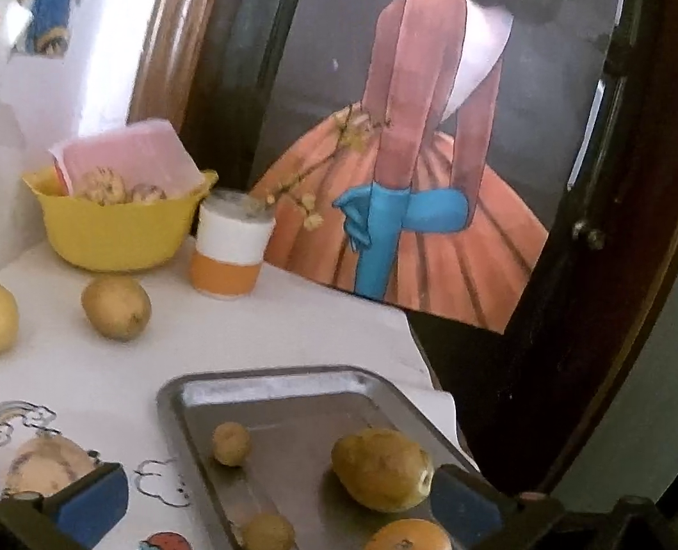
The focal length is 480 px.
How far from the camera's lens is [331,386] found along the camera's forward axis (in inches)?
15.58

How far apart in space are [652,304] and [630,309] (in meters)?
0.06

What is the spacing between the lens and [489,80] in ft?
2.63

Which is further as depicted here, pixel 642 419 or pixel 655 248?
pixel 655 248

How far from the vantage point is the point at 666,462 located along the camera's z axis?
593 millimetres

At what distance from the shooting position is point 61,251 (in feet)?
1.46

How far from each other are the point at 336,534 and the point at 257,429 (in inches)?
3.98

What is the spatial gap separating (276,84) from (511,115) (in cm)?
43.3

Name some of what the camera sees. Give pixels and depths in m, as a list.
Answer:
- yellow bowl [119,229]: 0.430 m
- orange-and-white cup [231,255]: 0.490 m
- metal tray [295,402]: 0.366 m
- greenish pear [381,471]: 0.257 m
- pale round fruit [52,466]: 0.182 m

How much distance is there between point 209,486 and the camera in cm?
25.3

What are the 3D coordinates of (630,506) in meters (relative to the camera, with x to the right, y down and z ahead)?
(0.066, 0.046, 0.080)

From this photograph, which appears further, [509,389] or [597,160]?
[509,389]

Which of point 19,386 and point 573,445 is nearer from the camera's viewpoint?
point 19,386

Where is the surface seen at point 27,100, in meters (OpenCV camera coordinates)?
(-0.314, -0.201, 0.398)

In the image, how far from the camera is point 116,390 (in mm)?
310

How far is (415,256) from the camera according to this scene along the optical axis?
0.91 meters

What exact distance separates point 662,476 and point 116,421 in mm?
779

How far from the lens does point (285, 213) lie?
2.797ft
